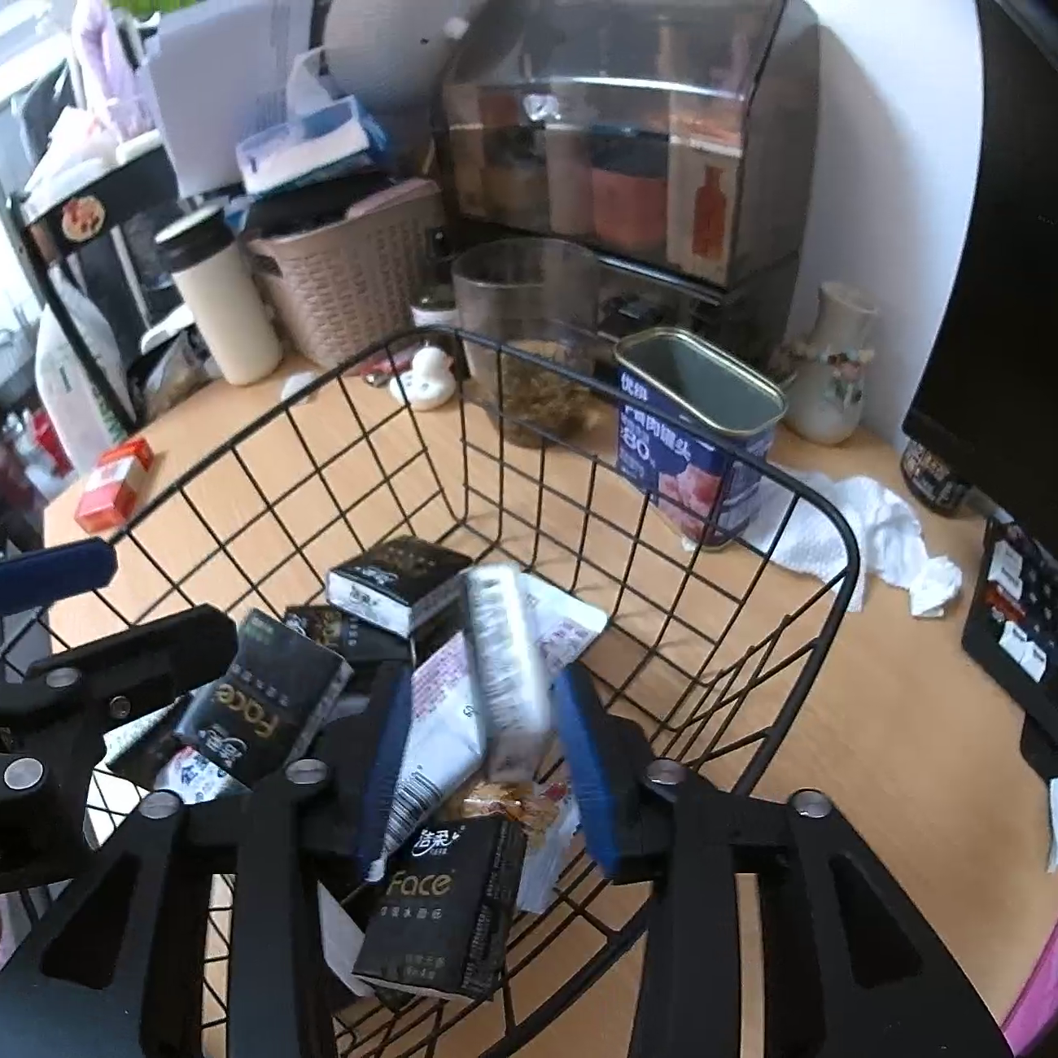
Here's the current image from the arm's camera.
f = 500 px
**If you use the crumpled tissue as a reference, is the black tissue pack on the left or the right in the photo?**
Left.

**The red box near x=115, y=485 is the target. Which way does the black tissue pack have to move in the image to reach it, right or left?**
Left.

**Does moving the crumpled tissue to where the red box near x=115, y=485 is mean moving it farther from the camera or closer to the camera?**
Farther.

